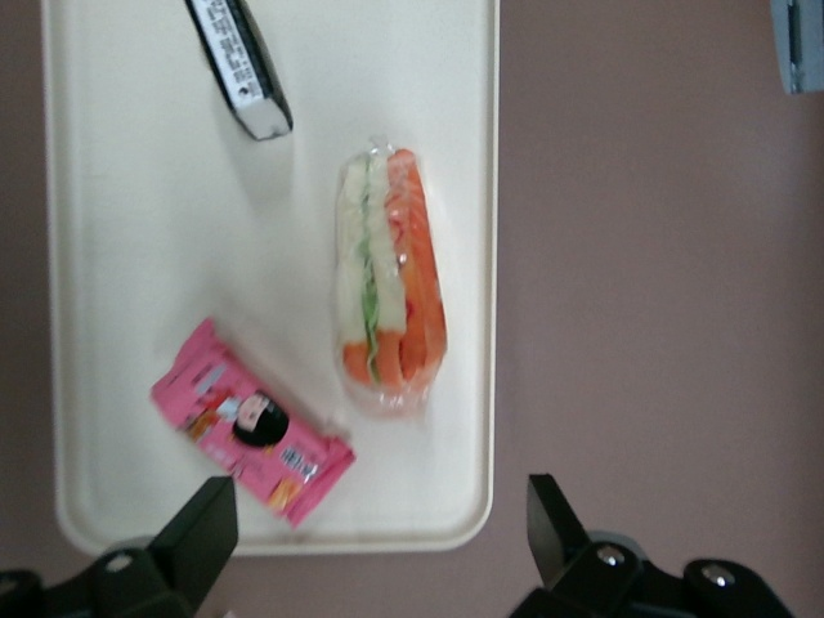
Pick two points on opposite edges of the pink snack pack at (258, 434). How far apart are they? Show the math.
Real span ≈ 11.7 cm
Edge pixels: (177, 358), (324, 495)
Span in the image = √((324 − 177)² + (495 − 358)²) = 201 px
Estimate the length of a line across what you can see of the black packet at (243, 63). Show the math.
Real span ≈ 2.9 cm
Edge pixels: (214, 76), (267, 54)
Span in the image = √((267 − 214)² + (76 − 54)²) = 57 px
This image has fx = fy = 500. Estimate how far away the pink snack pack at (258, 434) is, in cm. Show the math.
Depth = focal length × real span ÷ span in the image = 500 × 11.7 ÷ 201 = 29.1 cm
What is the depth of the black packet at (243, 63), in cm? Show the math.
Depth = focal length × real span ÷ span in the image = 500 × 2.9 ÷ 57 = 25.4 cm
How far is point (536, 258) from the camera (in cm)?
32.1
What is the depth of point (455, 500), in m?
0.324
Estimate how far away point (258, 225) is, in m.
0.307
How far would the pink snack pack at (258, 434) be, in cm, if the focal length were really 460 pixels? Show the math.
Depth = focal length × real span ÷ span in the image = 460 × 11.7 ÷ 201 = 26.8 cm
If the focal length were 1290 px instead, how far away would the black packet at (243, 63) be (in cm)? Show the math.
Depth = focal length × real span ÷ span in the image = 1290 × 2.9 ÷ 57 = 65.6 cm
